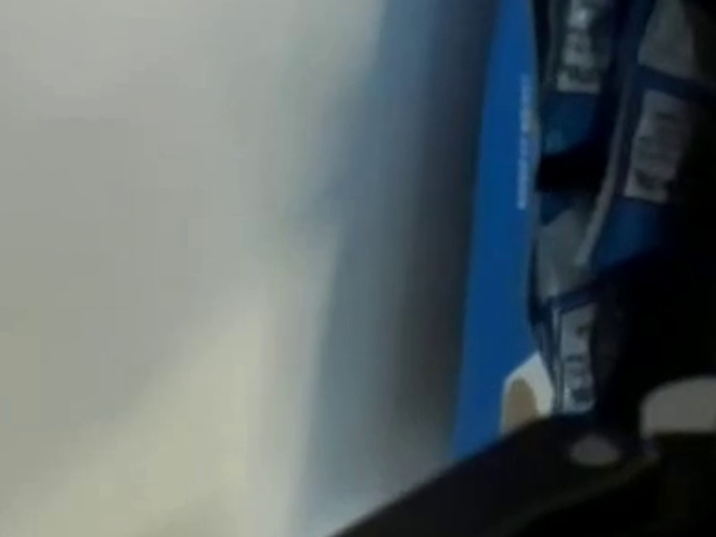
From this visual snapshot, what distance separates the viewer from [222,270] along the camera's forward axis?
0.561 feet

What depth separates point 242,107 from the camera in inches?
6.55

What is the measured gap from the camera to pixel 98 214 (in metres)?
0.146

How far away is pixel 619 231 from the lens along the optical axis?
6.82 inches

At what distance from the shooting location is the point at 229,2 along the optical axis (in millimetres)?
158

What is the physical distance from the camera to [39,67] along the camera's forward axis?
13.2 centimetres

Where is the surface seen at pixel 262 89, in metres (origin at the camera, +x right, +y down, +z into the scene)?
(-0.011, -0.022, 0.169)

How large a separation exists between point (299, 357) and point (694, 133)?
6.4 centimetres

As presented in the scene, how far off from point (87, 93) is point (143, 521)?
5.6cm

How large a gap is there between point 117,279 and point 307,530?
0.076m

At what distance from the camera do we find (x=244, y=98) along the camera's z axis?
0.166 meters

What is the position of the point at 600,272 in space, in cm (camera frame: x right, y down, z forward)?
(3.2, 0.0, 17.5)

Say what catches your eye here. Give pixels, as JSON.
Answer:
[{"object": "box", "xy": [504, 174]}]

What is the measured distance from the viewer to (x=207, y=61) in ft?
0.515

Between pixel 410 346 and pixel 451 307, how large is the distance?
1.8 centimetres
